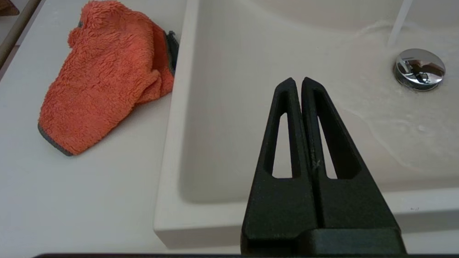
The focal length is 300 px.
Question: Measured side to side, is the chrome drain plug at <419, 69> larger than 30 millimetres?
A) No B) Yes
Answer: B) Yes

